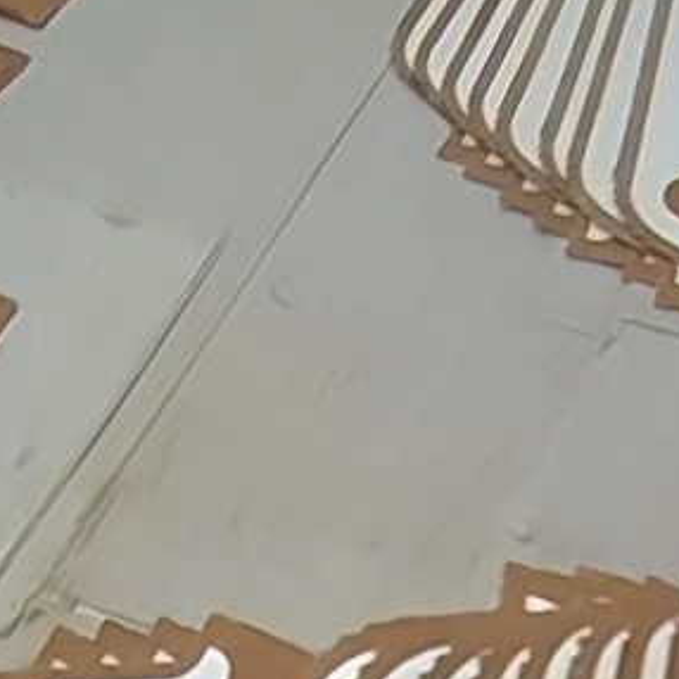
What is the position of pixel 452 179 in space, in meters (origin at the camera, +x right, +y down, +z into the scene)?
(0.060, -0.084, 0.726)

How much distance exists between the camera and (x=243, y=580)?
0.588 m

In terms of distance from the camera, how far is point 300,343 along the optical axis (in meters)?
0.662

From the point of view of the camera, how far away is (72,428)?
0.632 metres

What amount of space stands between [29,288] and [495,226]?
0.236 metres

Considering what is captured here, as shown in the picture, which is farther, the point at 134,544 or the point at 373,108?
the point at 373,108

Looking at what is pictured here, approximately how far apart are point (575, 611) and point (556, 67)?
403mm

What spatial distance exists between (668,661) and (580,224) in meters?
0.324

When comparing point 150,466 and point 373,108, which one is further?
point 373,108

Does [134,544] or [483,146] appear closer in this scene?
[134,544]

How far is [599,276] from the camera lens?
26.28 inches

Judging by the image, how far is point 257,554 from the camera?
1.941ft

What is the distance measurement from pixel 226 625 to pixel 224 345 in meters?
0.143

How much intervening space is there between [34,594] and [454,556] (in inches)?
7.03

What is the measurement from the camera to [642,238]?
675 millimetres

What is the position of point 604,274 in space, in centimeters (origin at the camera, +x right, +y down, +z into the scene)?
(12.9, -3.2, 66.8)

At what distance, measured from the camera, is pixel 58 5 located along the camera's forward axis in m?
0.839

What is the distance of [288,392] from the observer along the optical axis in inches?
25.09

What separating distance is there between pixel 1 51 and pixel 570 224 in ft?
1.172

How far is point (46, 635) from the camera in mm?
575

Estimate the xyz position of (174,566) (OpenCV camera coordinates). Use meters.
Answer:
(-0.070, 0.097, 0.590)
